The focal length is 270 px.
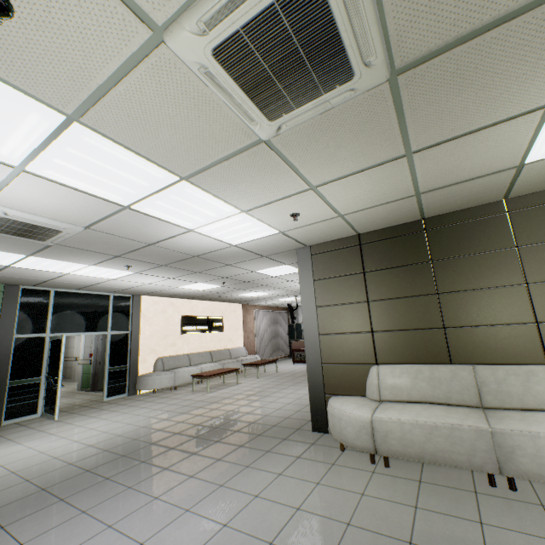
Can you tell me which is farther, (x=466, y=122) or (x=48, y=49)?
(x=466, y=122)

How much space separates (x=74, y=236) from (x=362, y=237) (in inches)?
180

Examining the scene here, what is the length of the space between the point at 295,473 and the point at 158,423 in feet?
11.8

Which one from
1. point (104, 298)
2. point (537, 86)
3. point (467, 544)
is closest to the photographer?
point (537, 86)

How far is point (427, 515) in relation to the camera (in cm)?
246

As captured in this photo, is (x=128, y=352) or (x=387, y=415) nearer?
(x=387, y=415)

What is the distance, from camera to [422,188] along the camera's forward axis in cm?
331

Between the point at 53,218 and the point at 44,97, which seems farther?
the point at 53,218

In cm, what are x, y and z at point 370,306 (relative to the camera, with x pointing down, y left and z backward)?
(57, -162, -452)

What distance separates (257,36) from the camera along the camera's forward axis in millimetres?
1440

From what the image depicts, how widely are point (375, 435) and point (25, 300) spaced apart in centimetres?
861

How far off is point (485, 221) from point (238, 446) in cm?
496

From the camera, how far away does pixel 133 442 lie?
4723mm

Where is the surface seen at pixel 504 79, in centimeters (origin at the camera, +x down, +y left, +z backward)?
(-132, -159, -187)

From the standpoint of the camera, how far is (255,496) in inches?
115

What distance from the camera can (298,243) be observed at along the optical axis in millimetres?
5066

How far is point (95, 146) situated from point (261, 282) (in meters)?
6.72

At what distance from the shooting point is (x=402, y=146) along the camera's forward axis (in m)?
2.51

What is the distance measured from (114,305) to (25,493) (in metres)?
6.29

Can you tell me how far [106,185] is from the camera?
281 cm

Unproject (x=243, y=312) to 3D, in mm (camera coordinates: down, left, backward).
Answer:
(2158, 1522, -14539)

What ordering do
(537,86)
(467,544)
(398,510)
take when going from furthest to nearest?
(398,510)
(467,544)
(537,86)

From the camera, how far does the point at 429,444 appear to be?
3107mm
